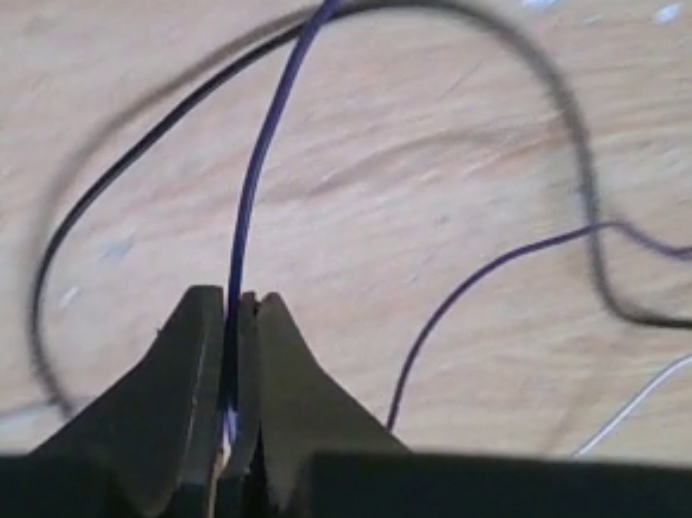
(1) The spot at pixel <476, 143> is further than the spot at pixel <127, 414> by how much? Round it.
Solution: 16 centimetres
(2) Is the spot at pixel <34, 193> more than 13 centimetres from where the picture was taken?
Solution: yes
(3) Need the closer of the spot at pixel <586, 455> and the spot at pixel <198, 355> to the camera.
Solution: the spot at pixel <198, 355>
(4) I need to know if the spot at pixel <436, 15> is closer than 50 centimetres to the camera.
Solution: yes
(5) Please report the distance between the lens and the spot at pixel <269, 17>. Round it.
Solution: 21 centimetres
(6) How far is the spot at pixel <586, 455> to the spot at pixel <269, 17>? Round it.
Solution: 20 centimetres
